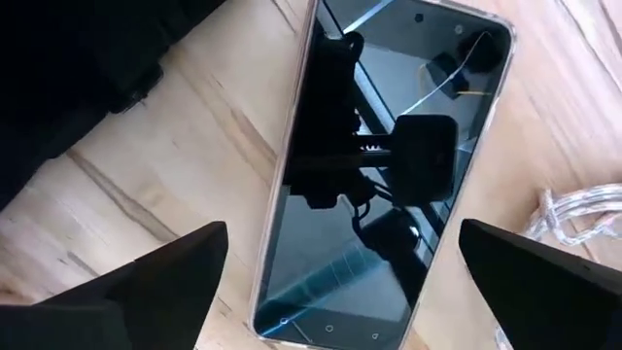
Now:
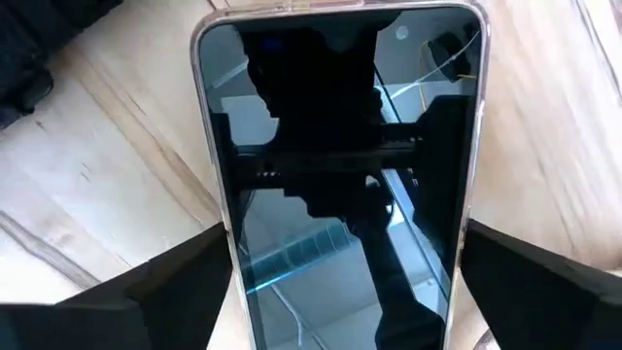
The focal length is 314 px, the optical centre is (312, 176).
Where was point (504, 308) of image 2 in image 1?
on the gripper
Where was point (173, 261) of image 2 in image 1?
on the gripper
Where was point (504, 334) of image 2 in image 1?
on the gripper
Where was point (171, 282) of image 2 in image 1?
on the gripper
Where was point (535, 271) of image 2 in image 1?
on the gripper
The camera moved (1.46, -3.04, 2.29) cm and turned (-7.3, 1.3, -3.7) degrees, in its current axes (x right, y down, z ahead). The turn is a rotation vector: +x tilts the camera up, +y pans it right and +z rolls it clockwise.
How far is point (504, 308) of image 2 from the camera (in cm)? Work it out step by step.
In image 1: it moves with the camera, so can't triangulate
Depth by eye: about 7.9 cm
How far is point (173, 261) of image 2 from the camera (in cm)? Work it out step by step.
In image 1: it moves with the camera, so can't triangulate
Depth by eye: about 7.3 cm
